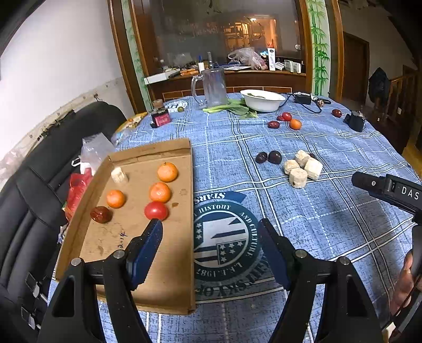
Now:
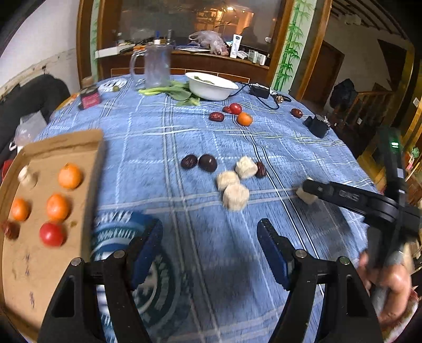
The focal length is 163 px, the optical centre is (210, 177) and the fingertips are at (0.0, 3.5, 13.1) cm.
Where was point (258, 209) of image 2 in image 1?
[314, 186]
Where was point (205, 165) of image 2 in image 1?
[273, 159]
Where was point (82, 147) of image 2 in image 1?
[170, 153]
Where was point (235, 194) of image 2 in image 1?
[297, 174]
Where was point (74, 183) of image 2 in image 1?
[172, 176]
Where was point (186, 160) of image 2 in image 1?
[259, 155]
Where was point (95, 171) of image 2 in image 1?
[192, 167]
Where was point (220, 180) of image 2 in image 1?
[286, 166]
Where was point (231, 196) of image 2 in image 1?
[295, 175]
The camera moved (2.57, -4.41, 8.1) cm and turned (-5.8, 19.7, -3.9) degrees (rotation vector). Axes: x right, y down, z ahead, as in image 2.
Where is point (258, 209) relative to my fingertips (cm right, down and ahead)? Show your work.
In image 1: (314, 186)
Lens distortion: large, but it mostly cancels out here
Corrected for the turn = (314, 186) rotated by (5.8, -19.7, 3.9) degrees = (247, 174)
Disparity in y = 174 - 209 = -35 px
Pixels from centre = 174 - 177 = -3 px
Depth = (focal length · move down - pixels from centre · move ahead) / disparity = (163 · (-4.41) - (-3) · 8.1) / (-35) = (-718.83 - (-24.3)) / (-35) = -694.53 / (-35) = 19.8 cm
Right of the camera ≈ 6.2 cm
Down from the camera ≈ 4.1 cm
From the fingertips = (right, down, depth) - fingertips = (6.2, 4.1, 19.8) - (0.0, 3.5, 13.1) = (6.2, 0.6, 6.7) cm
Is that point where the fingertips would close? no
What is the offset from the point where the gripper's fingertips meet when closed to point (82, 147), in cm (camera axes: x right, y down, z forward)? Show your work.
In image 1: (170, 153)
Lens distortion: too large to triangulate
Estimated depth ≈ 20.5 cm
Right of the camera ≈ -21.4 cm
Down from the camera ≈ -5.1 cm
From the fingertips = (right, down, depth) - fingertips = (-21.4, -5.1, 20.5) - (0.0, 3.5, 13.1) = (-21.4, -8.6, 7.4) cm
Is that point where the fingertips would close? no
